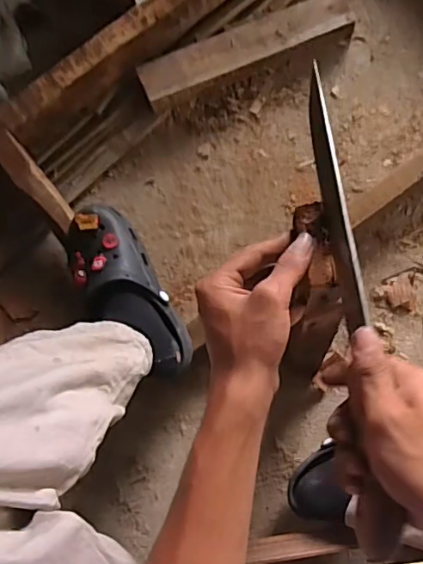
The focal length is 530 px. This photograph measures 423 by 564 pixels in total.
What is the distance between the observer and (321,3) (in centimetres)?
91.7

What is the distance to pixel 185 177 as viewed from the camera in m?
0.923

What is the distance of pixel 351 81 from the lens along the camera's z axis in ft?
3.008

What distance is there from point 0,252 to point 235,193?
0.388 metres

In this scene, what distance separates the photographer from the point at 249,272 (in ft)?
1.352

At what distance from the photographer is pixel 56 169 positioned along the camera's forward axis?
94.3 centimetres

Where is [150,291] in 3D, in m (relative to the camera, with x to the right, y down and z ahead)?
(-0.074, 0.022, 0.727)

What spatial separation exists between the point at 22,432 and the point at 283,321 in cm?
24.1

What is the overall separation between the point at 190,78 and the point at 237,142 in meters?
0.110

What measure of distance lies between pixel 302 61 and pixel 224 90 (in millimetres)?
132

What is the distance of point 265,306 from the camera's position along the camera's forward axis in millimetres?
367

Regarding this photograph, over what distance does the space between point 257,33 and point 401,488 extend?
2.646ft

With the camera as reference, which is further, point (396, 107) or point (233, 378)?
point (396, 107)

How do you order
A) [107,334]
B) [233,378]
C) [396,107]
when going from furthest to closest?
[396,107]
[107,334]
[233,378]

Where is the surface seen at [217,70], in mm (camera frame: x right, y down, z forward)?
(21, -297, 883)

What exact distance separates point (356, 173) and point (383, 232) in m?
0.104

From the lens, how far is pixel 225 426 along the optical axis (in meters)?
0.353

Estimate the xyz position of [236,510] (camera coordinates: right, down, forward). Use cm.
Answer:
(1.8, 16.1, 34.7)

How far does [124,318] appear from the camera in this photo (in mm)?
703

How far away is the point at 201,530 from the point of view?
1.088ft

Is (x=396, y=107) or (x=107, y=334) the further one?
(x=396, y=107)

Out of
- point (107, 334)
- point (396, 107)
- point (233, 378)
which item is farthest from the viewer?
point (396, 107)
